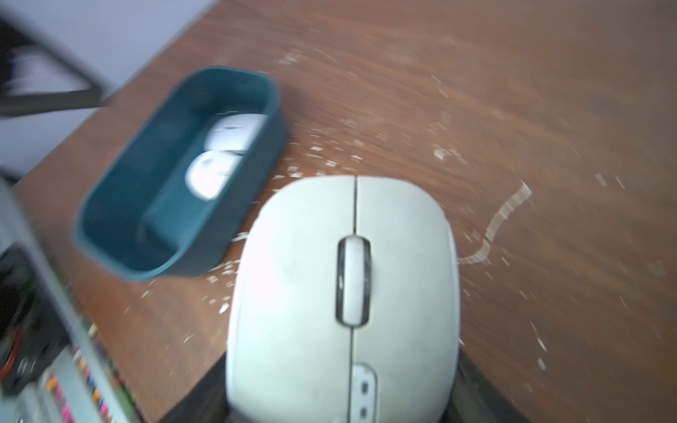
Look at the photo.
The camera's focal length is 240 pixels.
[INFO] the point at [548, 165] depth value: 0.242m
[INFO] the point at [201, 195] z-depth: 0.275m
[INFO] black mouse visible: No
